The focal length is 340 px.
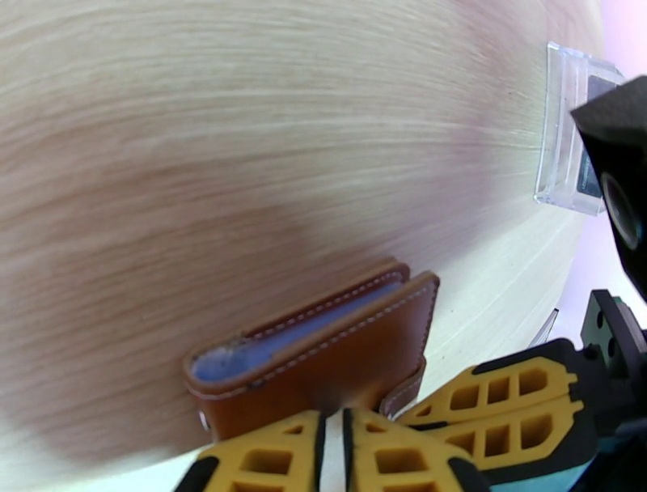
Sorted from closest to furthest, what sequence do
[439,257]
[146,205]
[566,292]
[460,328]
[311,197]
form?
[146,205], [311,197], [439,257], [460,328], [566,292]

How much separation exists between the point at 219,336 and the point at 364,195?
5.0cm

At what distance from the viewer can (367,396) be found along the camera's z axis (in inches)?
4.04

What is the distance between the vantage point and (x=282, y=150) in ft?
0.223

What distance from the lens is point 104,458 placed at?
0.205 ft

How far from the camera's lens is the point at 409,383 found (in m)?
0.114

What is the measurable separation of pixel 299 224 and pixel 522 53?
0.142 m

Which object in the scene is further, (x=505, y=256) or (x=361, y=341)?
(x=505, y=256)

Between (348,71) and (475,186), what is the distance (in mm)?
79

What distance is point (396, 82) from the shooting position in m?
0.080

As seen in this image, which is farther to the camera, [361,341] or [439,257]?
[439,257]

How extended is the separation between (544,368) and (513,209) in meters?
0.104

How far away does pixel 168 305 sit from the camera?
6.4 centimetres

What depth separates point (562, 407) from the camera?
2.68 inches

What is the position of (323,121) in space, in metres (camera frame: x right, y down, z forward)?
(-0.001, -0.029, 0.071)

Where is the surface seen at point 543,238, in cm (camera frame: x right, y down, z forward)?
(18.1, -1.2, 24.0)

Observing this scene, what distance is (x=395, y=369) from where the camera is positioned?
105mm
